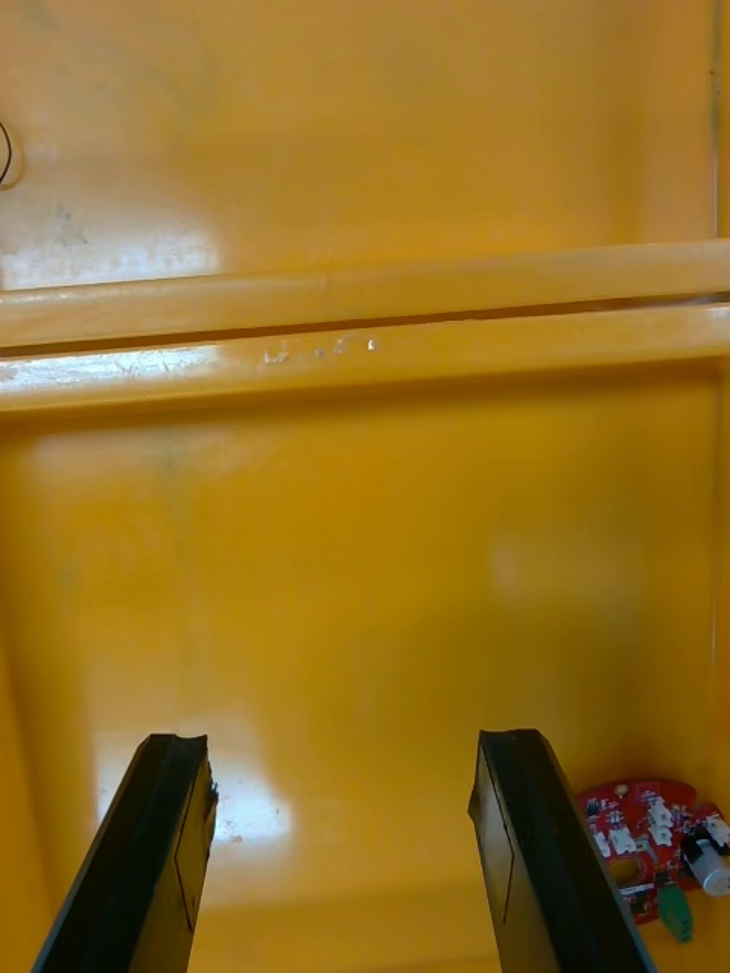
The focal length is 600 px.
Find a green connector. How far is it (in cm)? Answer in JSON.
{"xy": [672, 906], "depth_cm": 26.4}
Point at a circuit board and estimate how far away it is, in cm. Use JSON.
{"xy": [642, 836], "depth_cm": 25.9}
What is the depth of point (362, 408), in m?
0.234
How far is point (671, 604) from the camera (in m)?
0.254
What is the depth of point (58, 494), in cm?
23.3
